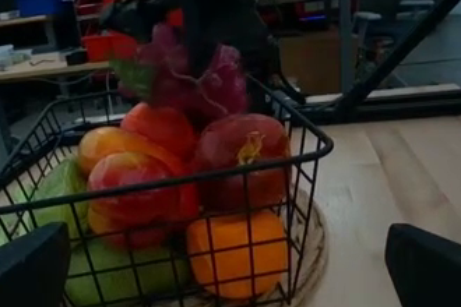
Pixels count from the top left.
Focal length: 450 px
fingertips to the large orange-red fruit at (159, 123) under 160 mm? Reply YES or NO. NO
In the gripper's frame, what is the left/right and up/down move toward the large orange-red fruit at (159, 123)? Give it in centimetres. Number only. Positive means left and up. 3.9, -3.2
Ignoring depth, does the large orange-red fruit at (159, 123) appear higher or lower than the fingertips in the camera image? higher
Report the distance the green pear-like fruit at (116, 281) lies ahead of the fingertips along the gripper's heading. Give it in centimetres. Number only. 17.8
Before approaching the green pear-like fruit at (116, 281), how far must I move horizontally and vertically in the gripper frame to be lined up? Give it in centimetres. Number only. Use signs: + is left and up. 6.7, -12.9
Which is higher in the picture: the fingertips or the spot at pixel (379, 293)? the fingertips
